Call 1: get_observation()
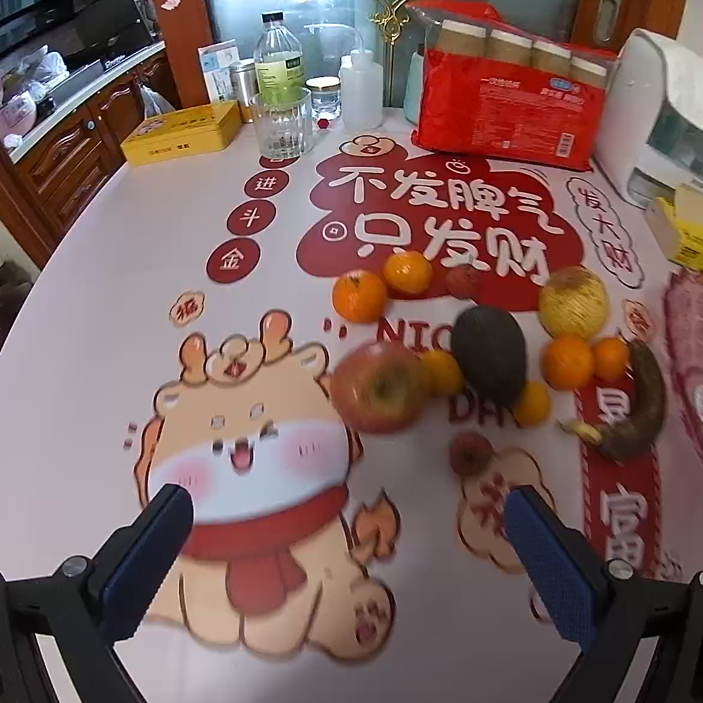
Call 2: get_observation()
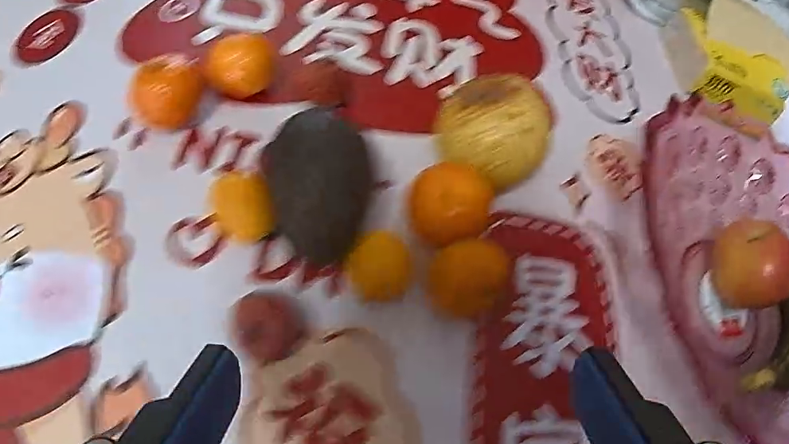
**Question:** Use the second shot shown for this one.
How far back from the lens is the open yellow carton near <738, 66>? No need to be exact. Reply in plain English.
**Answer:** Its depth is about 389 millimetres.

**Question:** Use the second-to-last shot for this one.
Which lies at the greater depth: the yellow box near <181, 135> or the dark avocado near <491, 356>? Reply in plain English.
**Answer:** The yellow box lies farther out.

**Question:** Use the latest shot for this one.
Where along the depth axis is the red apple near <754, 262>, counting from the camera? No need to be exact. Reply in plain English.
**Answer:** 265 millimetres.

